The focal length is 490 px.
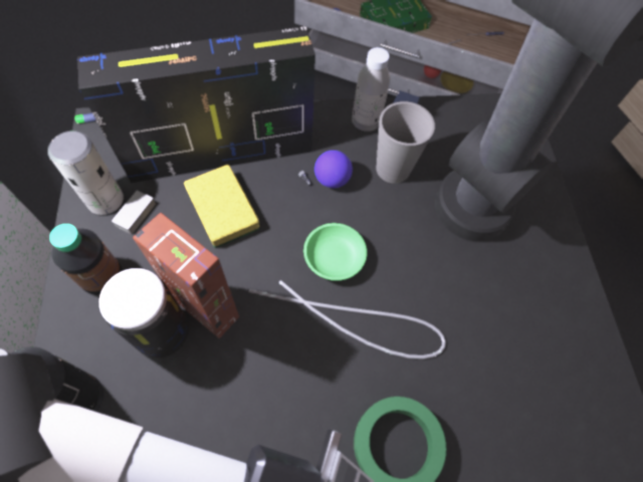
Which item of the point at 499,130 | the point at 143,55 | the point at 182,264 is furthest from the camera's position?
the point at 143,55

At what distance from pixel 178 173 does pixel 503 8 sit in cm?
127.2

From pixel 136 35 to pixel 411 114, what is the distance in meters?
1.841

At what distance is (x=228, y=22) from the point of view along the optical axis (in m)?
2.187

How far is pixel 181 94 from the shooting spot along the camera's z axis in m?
0.616

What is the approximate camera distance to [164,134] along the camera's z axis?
67.1 cm

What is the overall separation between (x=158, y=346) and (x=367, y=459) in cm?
28.1

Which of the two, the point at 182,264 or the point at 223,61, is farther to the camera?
the point at 223,61

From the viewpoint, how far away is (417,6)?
1825mm

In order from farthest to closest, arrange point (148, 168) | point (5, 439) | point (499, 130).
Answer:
point (148, 168) → point (499, 130) → point (5, 439)

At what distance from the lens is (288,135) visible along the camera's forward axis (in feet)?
2.419

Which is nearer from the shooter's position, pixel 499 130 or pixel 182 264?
pixel 182 264

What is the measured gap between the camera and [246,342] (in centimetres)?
64.5

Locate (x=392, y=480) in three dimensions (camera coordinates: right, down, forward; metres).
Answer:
(0.081, 0.275, 0.557)

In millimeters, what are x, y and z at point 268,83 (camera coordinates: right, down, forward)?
(-69, -206, 635)

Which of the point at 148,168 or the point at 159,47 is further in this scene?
the point at 148,168

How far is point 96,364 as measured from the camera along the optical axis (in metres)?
0.624

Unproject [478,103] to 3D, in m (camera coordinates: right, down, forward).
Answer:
(0.276, -0.241, 0.853)

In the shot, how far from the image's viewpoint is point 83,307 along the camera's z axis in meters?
0.657

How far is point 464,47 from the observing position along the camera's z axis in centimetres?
181.7

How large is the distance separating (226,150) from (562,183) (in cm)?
53.6

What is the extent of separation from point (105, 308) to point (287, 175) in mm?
351

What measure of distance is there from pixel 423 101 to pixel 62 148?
0.571 m
